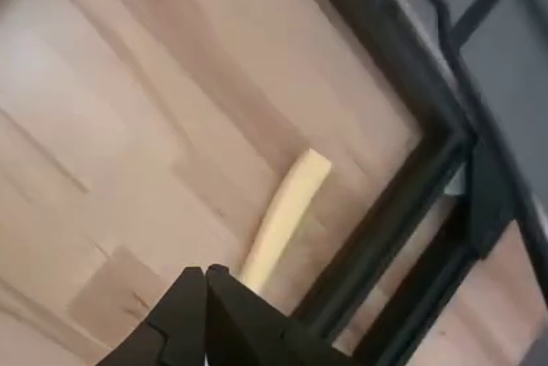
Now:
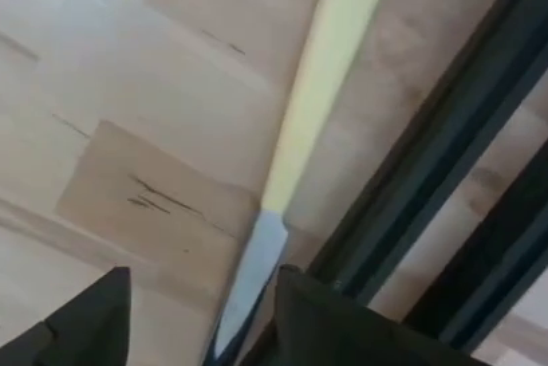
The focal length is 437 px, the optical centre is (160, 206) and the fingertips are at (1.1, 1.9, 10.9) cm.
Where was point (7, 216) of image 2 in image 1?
[20, 307]
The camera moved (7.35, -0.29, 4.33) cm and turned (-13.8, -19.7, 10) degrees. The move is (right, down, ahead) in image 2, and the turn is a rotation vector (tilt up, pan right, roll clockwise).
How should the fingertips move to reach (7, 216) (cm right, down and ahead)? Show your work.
Same point in image 1: (20, 307)
Lens distortion: small
With the camera's turn undone = (20, 307) rotated by (13.8, 19.7, -10) degrees = (186, 206)
Disparity in x = 186 - 7 = 179 px
Pixels from centre = 186 - 160 = 26 px
Depth = (focal length × move right - pixels from centre × move ahead) / disparity = (437 × 7.35 - 26 × 4.33) / 179 = (3211.95 - 112.58) / 179 = 3099.37 / 179 = 17.3 cm
Right of the camera = (x - centre x) × depth / focal length = (7 - 160) × 17.3 / 437 = -6.1 cm
Down from the camera = (y - centre y) × depth / focal length = (216 - 206) × 17.3 / 437 = 0.4 cm
Offset = (right, down, depth) - fingertips = (-6.1, 0.4, 17.3) - (1.1, 1.9, 10.9) = (-7.2, -1.5, 6.4) cm
Would the fingertips close on that exact spot? no
